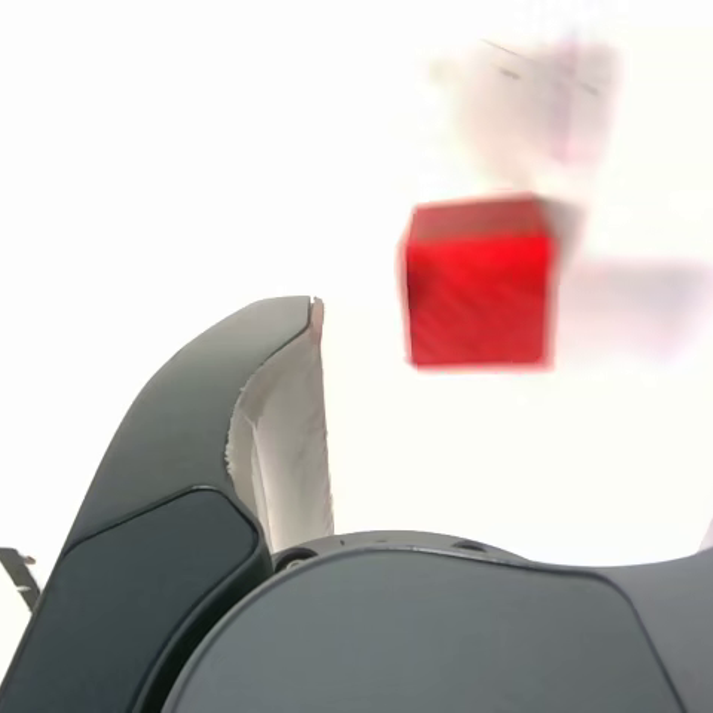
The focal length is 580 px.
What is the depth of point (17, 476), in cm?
30.2
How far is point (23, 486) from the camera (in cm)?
30.5
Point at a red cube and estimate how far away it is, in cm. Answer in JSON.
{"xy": [480, 282], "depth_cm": 16.1}
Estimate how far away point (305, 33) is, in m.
0.17
